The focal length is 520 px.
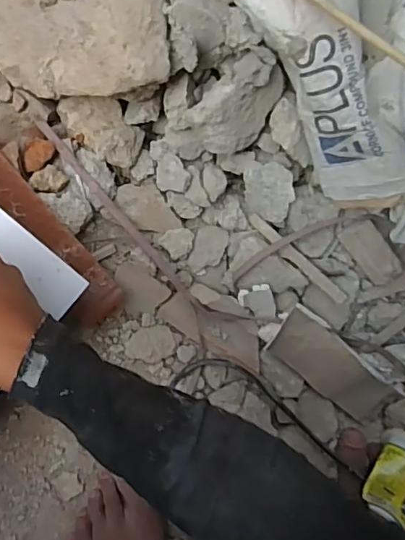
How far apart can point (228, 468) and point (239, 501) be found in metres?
0.02

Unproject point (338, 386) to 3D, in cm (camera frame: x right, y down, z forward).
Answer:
(14.1, 12.4, 60.4)

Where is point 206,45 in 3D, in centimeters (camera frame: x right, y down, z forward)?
(0.2, -19.3, 44.5)

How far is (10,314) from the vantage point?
0.33 metres

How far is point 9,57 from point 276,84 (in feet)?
0.83

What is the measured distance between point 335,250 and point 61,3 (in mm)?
366

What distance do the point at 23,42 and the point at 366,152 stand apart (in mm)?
322

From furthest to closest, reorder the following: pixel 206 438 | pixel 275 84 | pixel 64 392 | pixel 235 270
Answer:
1. pixel 235 270
2. pixel 275 84
3. pixel 206 438
4. pixel 64 392

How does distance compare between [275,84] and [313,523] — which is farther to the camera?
[275,84]

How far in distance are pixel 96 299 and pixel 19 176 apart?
0.473 feet

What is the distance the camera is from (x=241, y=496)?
0.35 m

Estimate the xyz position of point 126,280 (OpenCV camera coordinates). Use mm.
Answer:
(-83, 11, 557)

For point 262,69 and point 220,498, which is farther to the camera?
point 262,69

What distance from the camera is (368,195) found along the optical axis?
1.664 feet

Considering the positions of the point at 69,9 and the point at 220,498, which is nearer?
the point at 220,498

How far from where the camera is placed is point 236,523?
1.150 feet

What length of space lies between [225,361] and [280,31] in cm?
32.5

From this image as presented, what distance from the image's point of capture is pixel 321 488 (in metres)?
0.37

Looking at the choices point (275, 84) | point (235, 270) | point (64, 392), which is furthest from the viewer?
point (235, 270)

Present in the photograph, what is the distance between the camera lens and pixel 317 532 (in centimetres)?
34.1

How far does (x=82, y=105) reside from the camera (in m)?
0.51

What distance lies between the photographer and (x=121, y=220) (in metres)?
0.53

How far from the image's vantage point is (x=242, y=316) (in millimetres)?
575
